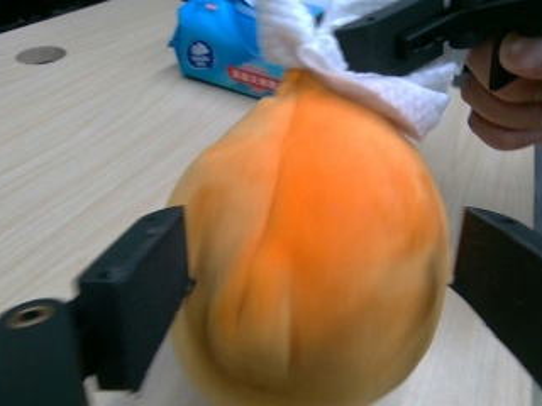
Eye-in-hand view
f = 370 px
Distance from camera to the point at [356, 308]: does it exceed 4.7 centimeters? Yes.
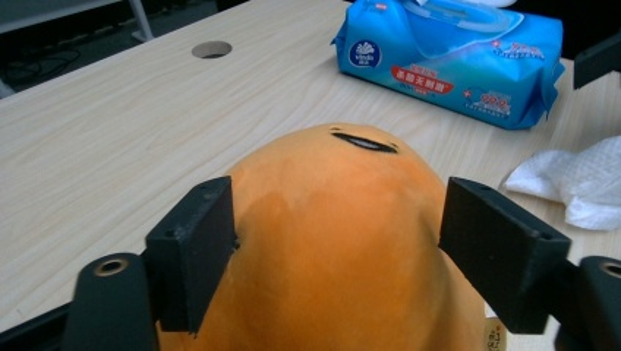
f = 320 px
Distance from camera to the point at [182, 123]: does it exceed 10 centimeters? Yes.
